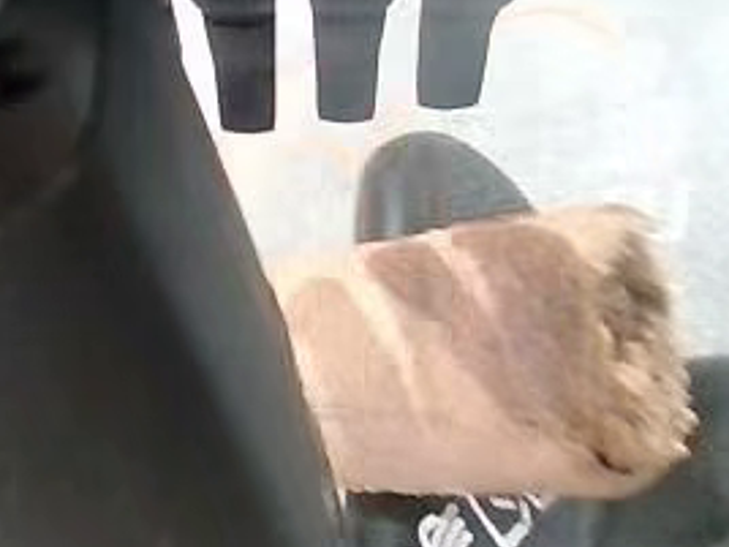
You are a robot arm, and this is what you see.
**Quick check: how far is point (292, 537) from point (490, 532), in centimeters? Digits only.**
18

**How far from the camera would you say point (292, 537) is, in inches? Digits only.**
4

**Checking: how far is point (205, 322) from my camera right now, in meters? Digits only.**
0.08

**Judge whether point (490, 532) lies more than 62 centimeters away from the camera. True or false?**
False

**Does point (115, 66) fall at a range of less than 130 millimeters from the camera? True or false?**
True

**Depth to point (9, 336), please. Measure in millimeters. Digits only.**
65

